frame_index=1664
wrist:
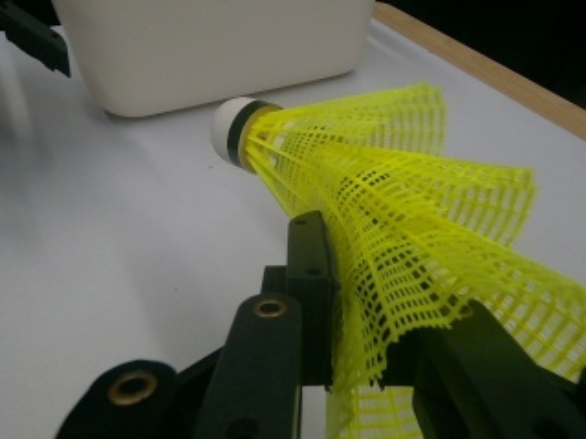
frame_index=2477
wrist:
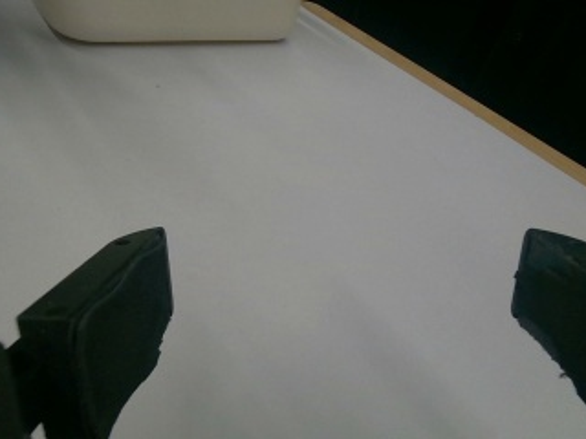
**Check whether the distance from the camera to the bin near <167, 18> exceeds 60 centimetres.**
Nope

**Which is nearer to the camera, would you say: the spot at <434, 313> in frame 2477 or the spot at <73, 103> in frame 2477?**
The spot at <434, 313> in frame 2477

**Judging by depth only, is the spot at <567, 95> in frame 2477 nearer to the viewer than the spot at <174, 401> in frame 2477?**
Nope

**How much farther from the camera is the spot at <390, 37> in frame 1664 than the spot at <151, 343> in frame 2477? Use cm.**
36.6 centimetres

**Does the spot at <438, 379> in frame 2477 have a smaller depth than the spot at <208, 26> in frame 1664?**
Yep

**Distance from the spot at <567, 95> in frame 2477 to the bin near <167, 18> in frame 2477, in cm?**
Roughly 146.7 centimetres

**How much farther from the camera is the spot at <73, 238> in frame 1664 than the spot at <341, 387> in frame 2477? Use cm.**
6.2 centimetres

